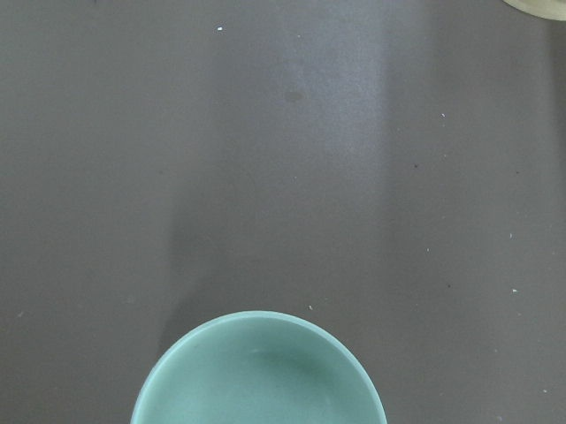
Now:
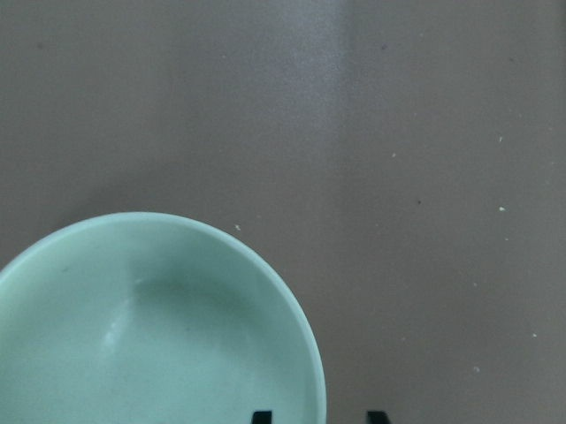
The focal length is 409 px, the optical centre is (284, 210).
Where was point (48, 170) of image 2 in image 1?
[172, 264]
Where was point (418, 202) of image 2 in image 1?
[448, 286]
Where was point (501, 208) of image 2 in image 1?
[514, 290]
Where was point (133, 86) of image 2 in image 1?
[232, 201]
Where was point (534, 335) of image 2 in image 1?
[544, 391]
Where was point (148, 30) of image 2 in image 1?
[241, 159]
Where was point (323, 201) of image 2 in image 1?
[375, 286]
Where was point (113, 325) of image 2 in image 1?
[224, 382]
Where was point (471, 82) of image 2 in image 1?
[486, 191]
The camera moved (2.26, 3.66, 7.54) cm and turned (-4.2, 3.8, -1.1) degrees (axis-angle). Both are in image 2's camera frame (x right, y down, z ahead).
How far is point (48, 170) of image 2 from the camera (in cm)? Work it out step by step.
Match in image 1: (172, 264)
Lens distortion: small
Without the rotation = (172, 264) rotated by (4.2, -3.8, 1.1) degrees = (142, 232)
Disparity in x = 142 - 48 = 94 px
Pixels from centre = 142 - 284 = -142 px
Depth = (focal length * move right - pixels from centre * move ahead) / disparity = (409 * 2.26 - (-142) * 7.54) / 94 = (924.34 - (-1070.68)) / 94 = 1995.02 / 94 = 21.2 cm
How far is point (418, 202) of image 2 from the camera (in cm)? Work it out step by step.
Match in image 1: (448, 286)
Lens distortion: small
Without the rotation = (448, 286) rotated by (4.2, -3.8, 1.1) degrees = (415, 257)
Disparity in y = 257 - 202 = 55 px
Pixels from centre = 257 - 210 = 47 px
Depth = (focal length * move down - pixels from centre * move ahead) / disparity = (409 * 3.66 - 47 * 7.54) / 55 = (1496.94 - 354.38) / 55 = 1142.56 / 55 = 20.8 cm
